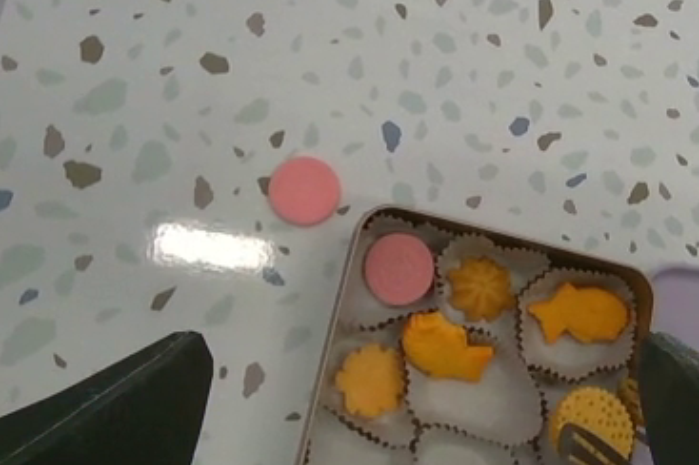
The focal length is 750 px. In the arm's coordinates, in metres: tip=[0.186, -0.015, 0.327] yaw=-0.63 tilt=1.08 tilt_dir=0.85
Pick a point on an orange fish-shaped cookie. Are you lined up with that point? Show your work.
Orange fish-shaped cookie: at (591, 313)
Going straight down, the gripper lands at: (352, 381)
Error right in the picture: about 0.148 m
Error up in the picture: about 0.043 m
Picture right, in the arm's axes = (cos(yaw), sin(yaw)) = (cos(-0.63), sin(-0.63)) = (0.808, -0.589)
Picture up, in the arm's axes = (-sin(yaw), cos(yaw)) = (0.589, 0.808)
Move = error right * picture right + error up * picture up = 0.148 * (0.808, -0.589) + 0.043 * (0.589, 0.808) = (0.145, -0.052) m
Target = tip + move = (0.186, -0.015) + (0.145, -0.052) = (0.331, -0.067) m
Length of the move = sqrt(0.145^2 + (-0.052)^2) = 0.154 m
Lined up (within 0.02 m)? 0.154 >= 0.02, so no
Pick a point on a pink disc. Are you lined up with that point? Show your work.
Pink disc: at (397, 260)
Going straight down, the gripper lands at: (352, 381)
Error right in the picture: about 0.024 m
Error up in the picture: about 0.073 m
Picture right, in the arm's axes = (cos(yaw), sin(yaw)) = (cos(-0.63), sin(-0.63)) = (0.808, -0.589)
Picture up, in the arm's axes = (-sin(yaw), cos(yaw)) = (0.589, 0.808)
Move = error right * picture right + error up * picture up = 0.024 * (0.808, -0.589) + 0.073 * (0.589, 0.808) = (0.062, 0.045) m
Target = tip + move = (0.186, -0.015) + (0.062, 0.045) = (0.248, 0.030) m
Length of the move = sqrt(0.062^2 + 0.045^2) = 0.077 m
Lined up (within 0.02 m)? 0.077 >= 0.02, so no
